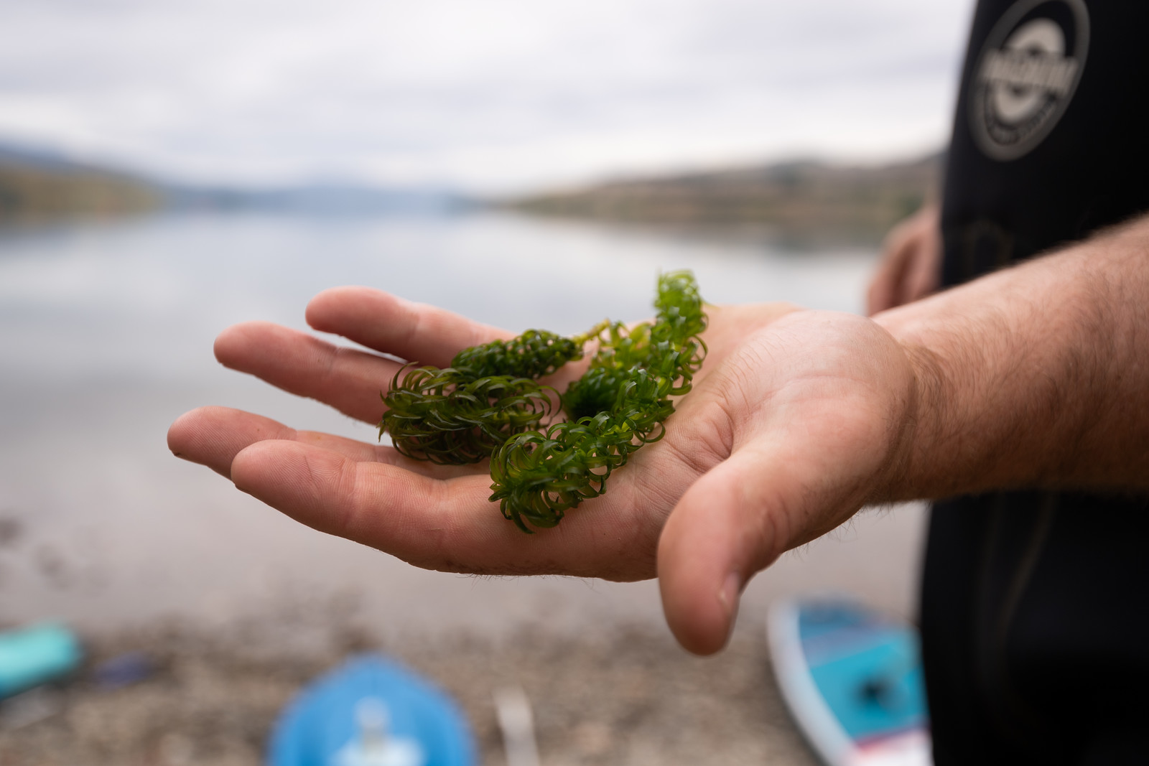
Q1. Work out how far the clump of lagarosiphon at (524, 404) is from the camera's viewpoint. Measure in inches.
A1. 8.0 in

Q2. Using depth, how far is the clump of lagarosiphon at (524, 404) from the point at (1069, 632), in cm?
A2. 13.8 cm

